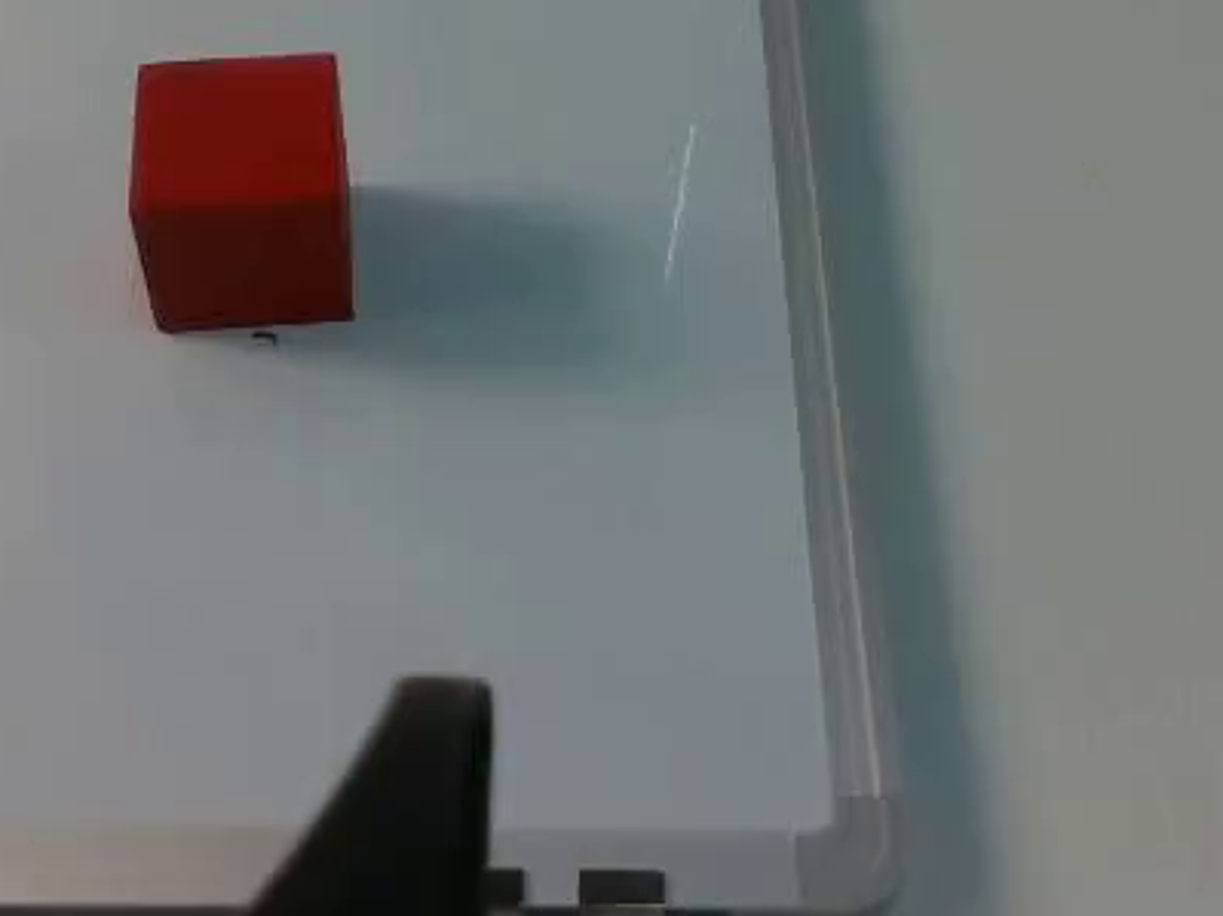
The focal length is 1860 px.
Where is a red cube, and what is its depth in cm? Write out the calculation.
Position in the image: (237, 145)
Edge pixels: (229, 59), (247, 324)
Span in the image = √((247 − 229)² + (324 − 59)²) = 266 px
True span ≈ 6.6 cm
Distance = focal length × true span / span in the image = 1860 × 6.6 / 266 = 46.2 cm
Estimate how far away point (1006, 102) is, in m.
0.541
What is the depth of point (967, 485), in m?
0.455
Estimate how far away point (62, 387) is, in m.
0.463
